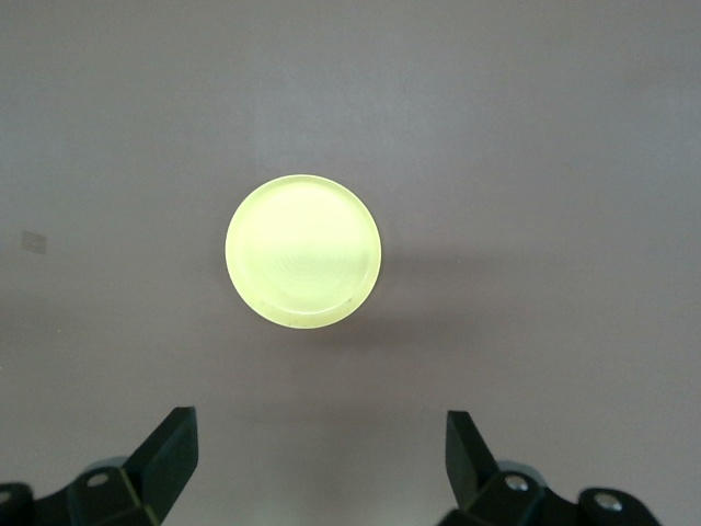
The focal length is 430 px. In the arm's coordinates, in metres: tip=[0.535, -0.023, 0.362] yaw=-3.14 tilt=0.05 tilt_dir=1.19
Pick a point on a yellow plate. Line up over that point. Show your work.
Yellow plate: at (303, 251)
Going straight down, the gripper lands at: (346, 266)
Offset right in the image ≈ -0.052 m
Offset up in the image ≈ 0.018 m
Image right, in the arm's axes = (cos(yaw), sin(yaw)) = (cos(-3.14), sin(-3.14)) = (-1.000, -0.002)
Image up, in the arm's axes = (-sin(yaw), cos(yaw)) = (0.002, -1.000)
Move = offset right × image right + offset up × image up = -0.052 × (-1.000, -0.002) + 0.018 × (0.002, -1.000) = (0.052, -0.018) m
Target = tip + move = (0.535, -0.023) + (0.052, -0.018) = (0.587, -0.041) m
Distance to move = √(0.052² + (-0.018)²) = 0.055 m
Lined up before moving (within 0.02 m)? 0.055 ≥ 0.02, so no
